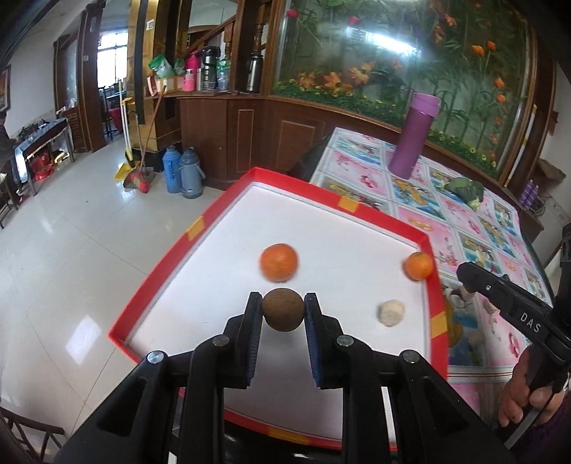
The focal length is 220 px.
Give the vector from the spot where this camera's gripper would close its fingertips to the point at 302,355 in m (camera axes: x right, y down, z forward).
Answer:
(0.016, 0.054, 0.024)

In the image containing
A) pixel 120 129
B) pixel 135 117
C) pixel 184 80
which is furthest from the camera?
pixel 120 129

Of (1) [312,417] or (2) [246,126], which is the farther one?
(2) [246,126]

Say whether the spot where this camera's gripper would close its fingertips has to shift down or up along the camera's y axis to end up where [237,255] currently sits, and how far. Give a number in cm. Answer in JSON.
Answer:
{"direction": "up", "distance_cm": 2.1}

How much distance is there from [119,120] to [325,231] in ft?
13.011

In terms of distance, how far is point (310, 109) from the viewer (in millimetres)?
1184

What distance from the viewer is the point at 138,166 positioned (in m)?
1.652

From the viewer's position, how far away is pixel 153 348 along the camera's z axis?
0.438ft

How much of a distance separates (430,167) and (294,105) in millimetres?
996

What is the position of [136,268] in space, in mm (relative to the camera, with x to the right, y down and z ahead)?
(-846, 153, 1065)

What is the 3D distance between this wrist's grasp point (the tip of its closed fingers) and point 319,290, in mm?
78

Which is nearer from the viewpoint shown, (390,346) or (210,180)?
(390,346)

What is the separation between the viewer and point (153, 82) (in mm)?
1182

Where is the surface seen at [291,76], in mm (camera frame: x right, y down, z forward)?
(57, -1090, 1151)

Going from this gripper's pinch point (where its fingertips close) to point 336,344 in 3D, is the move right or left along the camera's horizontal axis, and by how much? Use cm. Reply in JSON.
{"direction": "right", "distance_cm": 2.0}

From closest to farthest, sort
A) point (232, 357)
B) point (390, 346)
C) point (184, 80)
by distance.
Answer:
point (232, 357), point (390, 346), point (184, 80)

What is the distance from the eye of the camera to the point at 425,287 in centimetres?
22.3

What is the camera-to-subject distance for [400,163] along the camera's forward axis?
0.449 meters

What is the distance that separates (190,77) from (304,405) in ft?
6.026

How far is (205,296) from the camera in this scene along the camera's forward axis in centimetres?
17.5

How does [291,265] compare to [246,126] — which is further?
[246,126]

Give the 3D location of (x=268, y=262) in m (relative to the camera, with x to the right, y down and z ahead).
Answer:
(-0.012, 0.017, 0.180)

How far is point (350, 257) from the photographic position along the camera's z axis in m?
0.239

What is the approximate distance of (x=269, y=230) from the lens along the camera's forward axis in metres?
0.245

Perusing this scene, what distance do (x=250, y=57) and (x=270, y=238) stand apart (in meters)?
1.558

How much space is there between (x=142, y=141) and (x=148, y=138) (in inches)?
4.86

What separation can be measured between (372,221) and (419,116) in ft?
1.031
